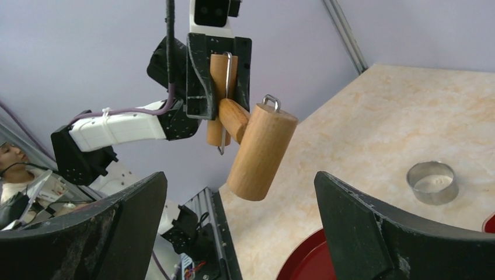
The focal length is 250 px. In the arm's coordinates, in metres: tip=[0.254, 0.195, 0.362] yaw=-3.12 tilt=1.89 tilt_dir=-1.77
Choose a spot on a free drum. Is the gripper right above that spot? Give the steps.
Free drum: pixel (262, 151)
Where the gripper would land: below the picture
Offset right in the picture ≈ 0.015 m
Offset up in the picture ≈ 0.019 m
Picture right, in the arm's axes = (cos(yaw), sin(yaw)) = (cos(-3.12), sin(-3.12)) = (-1.000, -0.022)
Picture up, in the arm's axes = (-sin(yaw), cos(yaw)) = (0.022, -1.000)
Move = offset right × picture right + offset up × picture up = 0.015 × (-1.000, -0.022) + 0.019 × (0.022, -1.000) = (-0.015, -0.019) m
Goal = tip + move = (0.254, 0.195) + (-0.015, -0.019) = (0.239, 0.176) m
Length of the move = √((-0.015)² + (-0.019)²) = 0.024 m
Lined up (within 0.02 m)? 0.024 ≥ 0.02, so no
